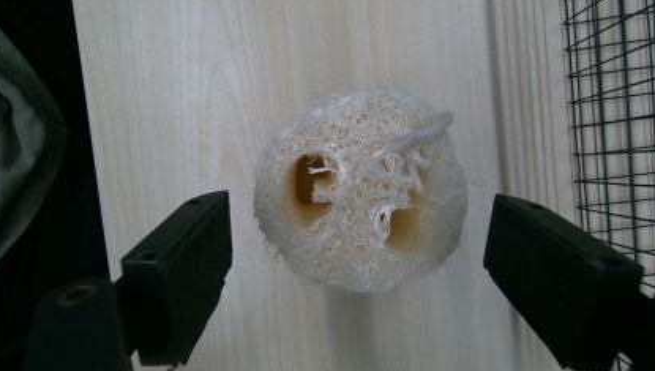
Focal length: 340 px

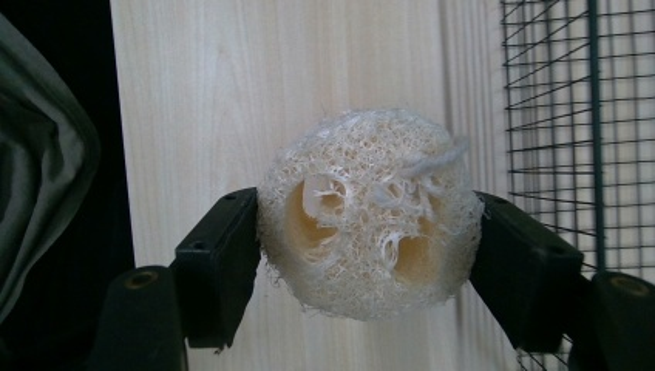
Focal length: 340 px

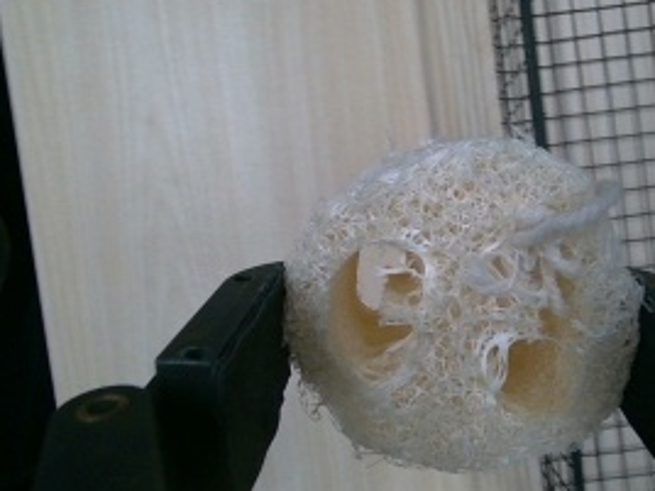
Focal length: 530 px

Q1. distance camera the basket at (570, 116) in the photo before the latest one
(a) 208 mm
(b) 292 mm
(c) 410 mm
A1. (a) 208 mm

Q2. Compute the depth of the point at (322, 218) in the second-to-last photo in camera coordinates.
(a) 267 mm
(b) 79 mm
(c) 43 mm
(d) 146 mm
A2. (b) 79 mm

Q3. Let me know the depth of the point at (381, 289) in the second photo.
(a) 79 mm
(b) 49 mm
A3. (a) 79 mm

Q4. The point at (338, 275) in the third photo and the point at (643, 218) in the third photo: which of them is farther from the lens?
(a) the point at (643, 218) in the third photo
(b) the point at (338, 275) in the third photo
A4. (a) the point at (643, 218) in the third photo

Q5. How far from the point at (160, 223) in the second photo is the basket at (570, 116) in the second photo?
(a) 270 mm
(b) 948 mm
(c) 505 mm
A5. (a) 270 mm

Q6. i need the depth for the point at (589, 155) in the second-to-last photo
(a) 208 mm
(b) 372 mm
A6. (a) 208 mm

